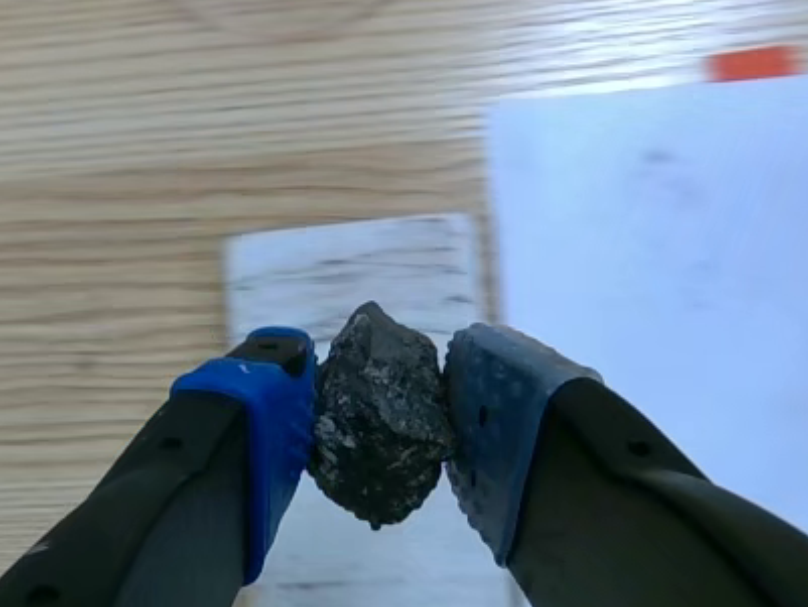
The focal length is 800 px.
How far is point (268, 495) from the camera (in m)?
0.12
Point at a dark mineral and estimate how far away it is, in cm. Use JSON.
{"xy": [383, 436], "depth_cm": 12.9}
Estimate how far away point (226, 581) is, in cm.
11.4
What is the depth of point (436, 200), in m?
0.20
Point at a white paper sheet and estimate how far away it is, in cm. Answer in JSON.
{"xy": [734, 247], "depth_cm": 19.2}
